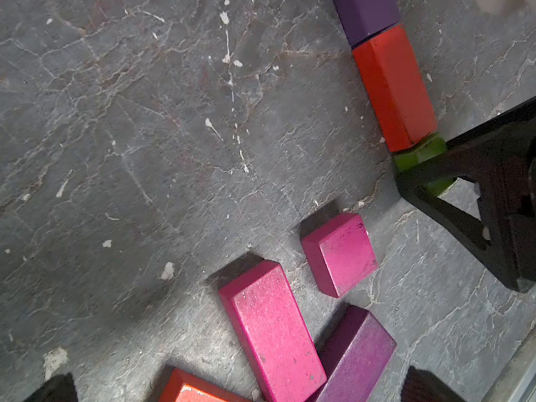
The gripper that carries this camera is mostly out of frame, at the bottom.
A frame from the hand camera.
What's the fingertip-to-target distance if the target is the long pink block located at 257,296?
Answer:
About 2.2 in.
How far apart sideways are the gripper tips and the short pink block located at 338,249, and in what direction?
Answer:
Maybe 1.9 in to the right.
If the end effector travels 5 in straight along where it's pointed, does it stop short of the dull violet block located at 358,349? Yes or no?
Answer:
no
gripper to the dull violet block located at 358,349: go left or go right?
Answer:
Easy: right.
